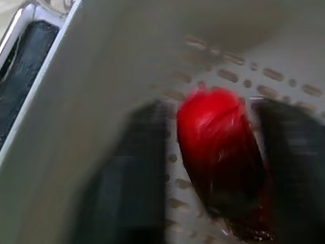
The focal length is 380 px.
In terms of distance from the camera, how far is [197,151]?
0.091 metres

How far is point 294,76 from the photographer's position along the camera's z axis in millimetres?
145

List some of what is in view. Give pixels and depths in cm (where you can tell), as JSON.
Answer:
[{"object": "loose cherry", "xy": [218, 137], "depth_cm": 8.8}, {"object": "handle", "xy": [1, 101]}]

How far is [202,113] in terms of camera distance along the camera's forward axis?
0.296 feet

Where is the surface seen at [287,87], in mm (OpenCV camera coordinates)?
(50, -14, 146)

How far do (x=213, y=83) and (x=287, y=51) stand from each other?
0.102 ft

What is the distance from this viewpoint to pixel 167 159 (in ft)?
0.252

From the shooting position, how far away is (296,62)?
0.465 ft

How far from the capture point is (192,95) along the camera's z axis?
0.095m

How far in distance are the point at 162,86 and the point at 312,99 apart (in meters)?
0.060

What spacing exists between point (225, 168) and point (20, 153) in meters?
0.051

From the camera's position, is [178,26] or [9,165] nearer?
[9,165]

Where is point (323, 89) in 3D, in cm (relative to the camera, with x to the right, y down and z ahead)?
(6.3, -1.3, 14.3)

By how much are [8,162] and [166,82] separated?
67mm

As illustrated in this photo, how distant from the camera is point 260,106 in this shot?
9.3 cm

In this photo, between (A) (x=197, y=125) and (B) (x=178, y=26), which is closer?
(A) (x=197, y=125)

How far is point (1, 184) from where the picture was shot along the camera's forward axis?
9.6cm
